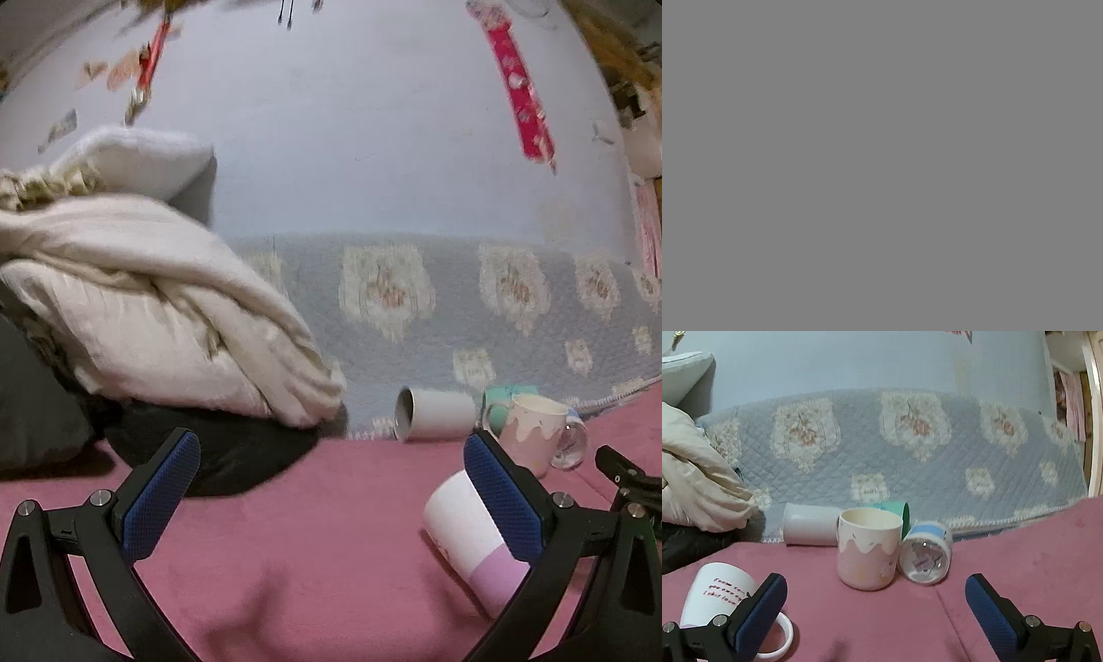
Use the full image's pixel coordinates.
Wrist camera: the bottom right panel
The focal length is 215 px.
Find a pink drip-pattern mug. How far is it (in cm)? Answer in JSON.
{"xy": [868, 548], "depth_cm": 24.3}
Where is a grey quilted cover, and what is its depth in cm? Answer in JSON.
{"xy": [911, 451], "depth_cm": 51.4}
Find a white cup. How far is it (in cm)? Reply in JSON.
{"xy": [810, 529], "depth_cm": 36.3}
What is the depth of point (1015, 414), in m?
0.529
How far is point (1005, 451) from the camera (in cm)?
52.7
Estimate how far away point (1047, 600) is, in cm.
19.3
